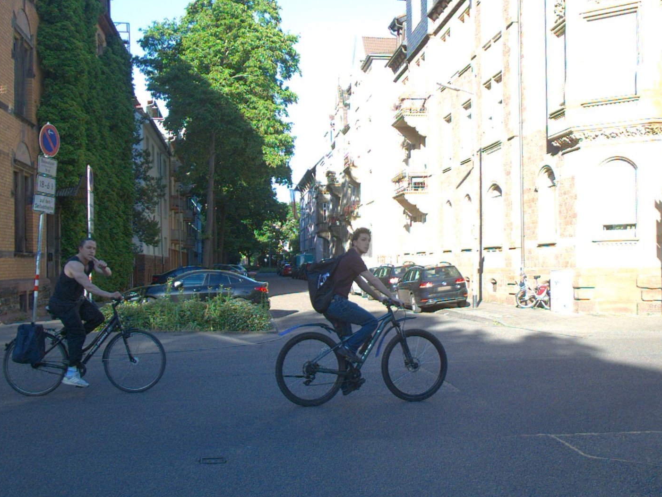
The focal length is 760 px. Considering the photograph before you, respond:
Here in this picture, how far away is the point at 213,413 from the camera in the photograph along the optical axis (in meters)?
7.55

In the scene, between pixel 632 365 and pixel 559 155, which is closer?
pixel 632 365

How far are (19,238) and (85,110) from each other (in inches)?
308

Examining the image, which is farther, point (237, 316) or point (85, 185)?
point (85, 185)

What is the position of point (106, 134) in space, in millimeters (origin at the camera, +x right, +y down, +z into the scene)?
(-9112, -4399, 31233)

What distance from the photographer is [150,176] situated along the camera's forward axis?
166 feet

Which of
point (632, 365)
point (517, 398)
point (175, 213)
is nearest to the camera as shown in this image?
point (517, 398)

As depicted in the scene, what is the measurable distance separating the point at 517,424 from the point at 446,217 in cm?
2752

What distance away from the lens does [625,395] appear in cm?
839

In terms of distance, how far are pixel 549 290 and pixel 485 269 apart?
5.90 metres

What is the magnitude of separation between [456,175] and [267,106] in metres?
11.4

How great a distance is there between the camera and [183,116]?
38.3 meters

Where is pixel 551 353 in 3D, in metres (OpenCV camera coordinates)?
(3.41, 1.55, 11.70)

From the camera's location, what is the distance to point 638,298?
1942 cm

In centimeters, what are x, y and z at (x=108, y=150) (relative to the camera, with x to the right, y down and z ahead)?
(-915, -385, 3176)

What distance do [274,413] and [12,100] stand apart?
15.2 metres

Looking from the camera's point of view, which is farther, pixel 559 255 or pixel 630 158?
pixel 559 255

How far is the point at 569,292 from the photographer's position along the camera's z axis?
67.9ft

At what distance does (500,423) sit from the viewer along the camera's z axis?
7.12 m

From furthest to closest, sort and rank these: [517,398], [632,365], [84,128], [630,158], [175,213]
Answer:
[175,213]
[84,128]
[630,158]
[632,365]
[517,398]

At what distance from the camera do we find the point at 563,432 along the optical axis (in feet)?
22.0

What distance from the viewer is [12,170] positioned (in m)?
19.7

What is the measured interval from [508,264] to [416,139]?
47.4 ft
